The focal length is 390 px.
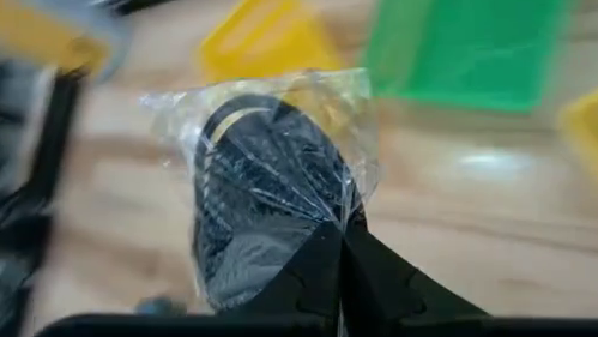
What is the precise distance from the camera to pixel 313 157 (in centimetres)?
12.3

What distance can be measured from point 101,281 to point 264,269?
1.518ft

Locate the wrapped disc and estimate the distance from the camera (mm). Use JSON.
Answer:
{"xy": [266, 186], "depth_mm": 123}

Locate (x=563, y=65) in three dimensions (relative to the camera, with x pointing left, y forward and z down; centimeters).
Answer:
(-17.0, 24.7, -6.6)

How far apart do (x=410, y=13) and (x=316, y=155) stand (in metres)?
0.219

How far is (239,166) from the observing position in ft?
0.419

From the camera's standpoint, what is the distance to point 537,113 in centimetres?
25.0

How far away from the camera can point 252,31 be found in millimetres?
368

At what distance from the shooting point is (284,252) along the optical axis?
0.393 ft

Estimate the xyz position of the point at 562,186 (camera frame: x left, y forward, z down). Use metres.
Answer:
(-0.160, 0.234, 0.011)

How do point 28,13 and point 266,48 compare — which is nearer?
point 266,48

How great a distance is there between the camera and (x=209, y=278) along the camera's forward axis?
12.9 centimetres

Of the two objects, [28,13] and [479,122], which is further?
[28,13]

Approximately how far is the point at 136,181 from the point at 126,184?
0.021 m

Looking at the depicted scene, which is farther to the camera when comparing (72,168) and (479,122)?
(72,168)

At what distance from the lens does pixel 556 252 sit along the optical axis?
22.9 centimetres

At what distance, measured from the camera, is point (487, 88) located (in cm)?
27.0

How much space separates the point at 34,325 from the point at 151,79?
408 millimetres
